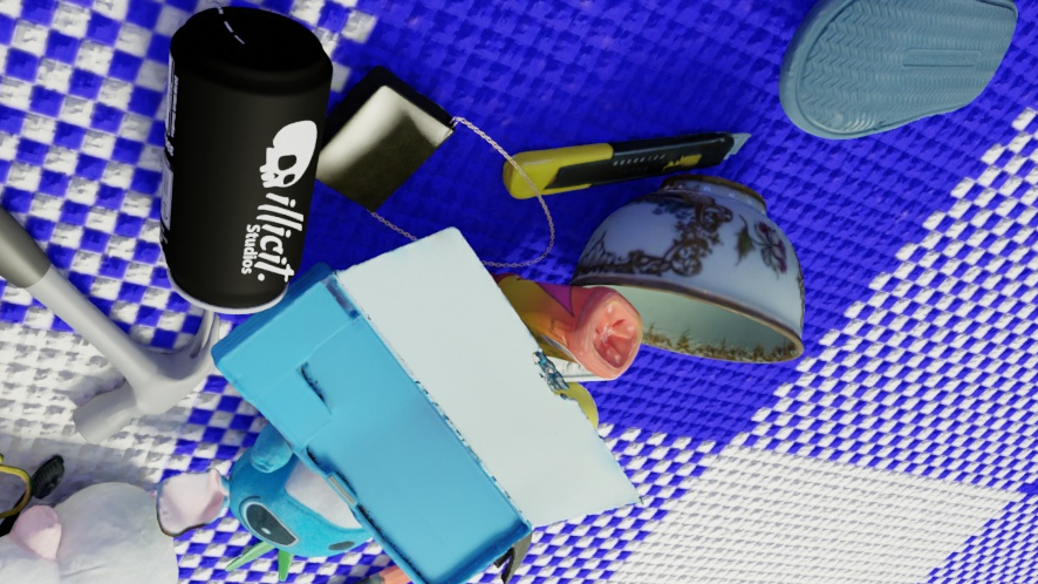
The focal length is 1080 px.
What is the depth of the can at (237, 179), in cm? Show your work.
Endpoints: (254, 7), (235, 314)
Real size ≈ 16.4 cm
Size in the image = √((254 - 235)² + (314 - 7)²) = 308 px
Distance = focal length × real size / size in the image = 1080 × 16.4 / 308 = 57.5 cm
